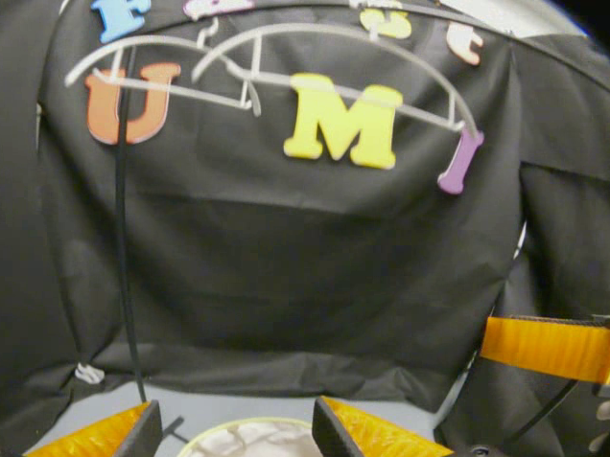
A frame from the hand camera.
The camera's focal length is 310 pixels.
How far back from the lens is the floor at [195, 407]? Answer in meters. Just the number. 0.978
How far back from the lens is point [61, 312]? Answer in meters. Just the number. 0.853
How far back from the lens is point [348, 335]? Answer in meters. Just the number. 1.072
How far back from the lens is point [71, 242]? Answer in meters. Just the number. 0.851
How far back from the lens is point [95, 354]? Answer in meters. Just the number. 0.981
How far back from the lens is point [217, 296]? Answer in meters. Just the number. 0.934
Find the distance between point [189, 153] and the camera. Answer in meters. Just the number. 0.800
